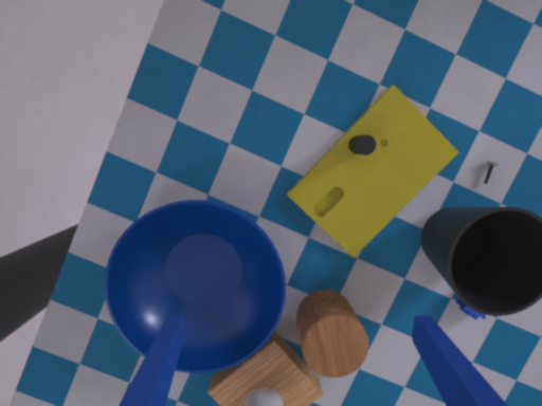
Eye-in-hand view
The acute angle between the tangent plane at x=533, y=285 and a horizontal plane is 81°.
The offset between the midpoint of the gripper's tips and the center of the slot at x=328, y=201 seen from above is 5.4 cm.
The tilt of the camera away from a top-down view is 9°.
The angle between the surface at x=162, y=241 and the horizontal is 36°.
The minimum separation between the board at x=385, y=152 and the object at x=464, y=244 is 2.8 cm.
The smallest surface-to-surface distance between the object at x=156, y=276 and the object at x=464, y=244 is 13.3 cm.
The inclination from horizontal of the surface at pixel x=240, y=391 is 0°.
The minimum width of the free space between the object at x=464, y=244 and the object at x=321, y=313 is 8.2 cm.
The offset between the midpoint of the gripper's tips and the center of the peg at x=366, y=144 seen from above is 10.4 cm.
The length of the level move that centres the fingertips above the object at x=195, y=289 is 9.3 cm.
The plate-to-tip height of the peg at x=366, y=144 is 3.1 cm.
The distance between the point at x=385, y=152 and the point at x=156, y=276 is 25.7 cm.
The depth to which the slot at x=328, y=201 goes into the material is 0.7 cm.
